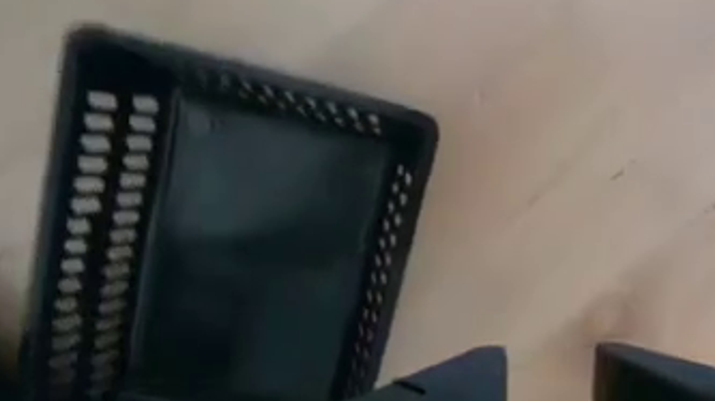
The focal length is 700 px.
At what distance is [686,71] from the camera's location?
10.21 inches

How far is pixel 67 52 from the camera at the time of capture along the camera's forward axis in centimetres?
22.1

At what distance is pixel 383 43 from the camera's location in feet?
0.881

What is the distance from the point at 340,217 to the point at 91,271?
0.292 feet

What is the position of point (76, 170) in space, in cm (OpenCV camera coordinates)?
(-8.7, -0.9, 23.9)

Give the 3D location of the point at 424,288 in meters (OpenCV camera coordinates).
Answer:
(0.028, 0.036, 0.284)

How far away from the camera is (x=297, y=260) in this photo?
28.2cm

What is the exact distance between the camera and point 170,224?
284mm

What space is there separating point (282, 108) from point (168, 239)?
7.0cm

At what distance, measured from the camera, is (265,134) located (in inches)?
10.81

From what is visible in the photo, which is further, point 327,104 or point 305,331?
point 305,331

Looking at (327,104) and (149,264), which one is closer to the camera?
(327,104)

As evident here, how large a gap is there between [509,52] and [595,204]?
0.070 meters

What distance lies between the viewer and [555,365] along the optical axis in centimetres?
28.5

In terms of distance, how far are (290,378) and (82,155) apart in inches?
4.61

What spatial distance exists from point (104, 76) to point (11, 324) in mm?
128

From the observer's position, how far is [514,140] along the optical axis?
27.0 centimetres

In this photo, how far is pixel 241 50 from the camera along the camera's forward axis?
0.274 meters

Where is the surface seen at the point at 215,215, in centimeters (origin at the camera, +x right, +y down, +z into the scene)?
(-5.3, 0.6, 28.2)

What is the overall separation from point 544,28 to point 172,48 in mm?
132
